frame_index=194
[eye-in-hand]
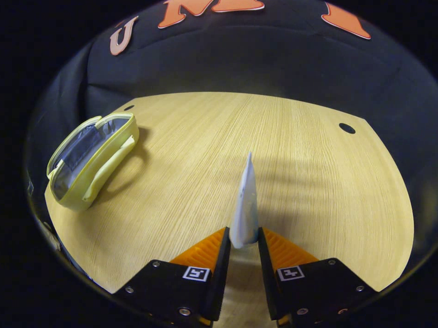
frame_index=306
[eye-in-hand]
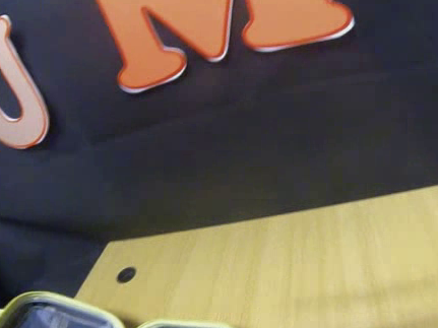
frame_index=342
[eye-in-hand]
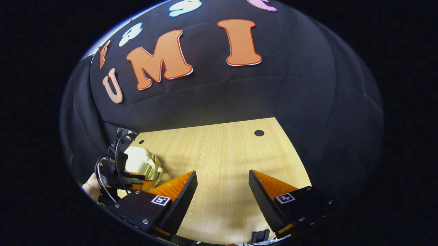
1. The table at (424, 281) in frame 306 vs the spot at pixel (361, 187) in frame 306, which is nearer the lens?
The table at (424, 281) in frame 306.
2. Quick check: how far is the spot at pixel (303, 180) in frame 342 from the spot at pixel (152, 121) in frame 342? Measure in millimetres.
~849 mm.
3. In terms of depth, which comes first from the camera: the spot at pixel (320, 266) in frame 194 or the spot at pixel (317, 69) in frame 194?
The spot at pixel (320, 266) in frame 194.
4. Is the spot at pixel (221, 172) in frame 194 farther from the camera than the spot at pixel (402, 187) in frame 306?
No.
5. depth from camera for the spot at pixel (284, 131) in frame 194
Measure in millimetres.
~293 mm.
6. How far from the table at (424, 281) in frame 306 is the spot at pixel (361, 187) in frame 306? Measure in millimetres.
~213 mm.
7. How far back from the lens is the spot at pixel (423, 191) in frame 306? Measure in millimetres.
~538 mm.
